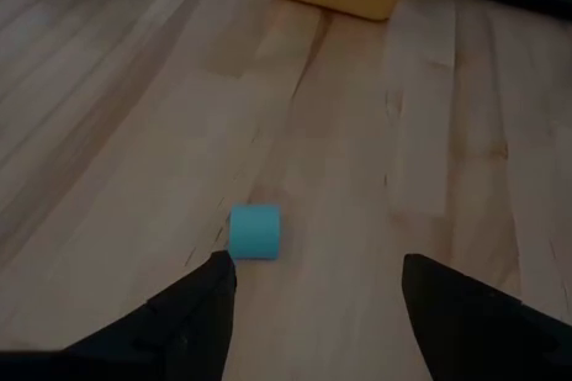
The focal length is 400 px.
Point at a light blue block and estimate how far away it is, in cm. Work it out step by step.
Pixel: (255, 232)
Edge pixels: (254, 205), (254, 259)
Size in the image = 259 - 205 = 54 px
True size ~ 3.2 cm
Depth = focal length * true size / size in the image = 400 * 3.2 / 54 = 23.7 cm
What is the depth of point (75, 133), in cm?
28.0
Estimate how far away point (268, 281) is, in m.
0.233
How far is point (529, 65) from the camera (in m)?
0.407
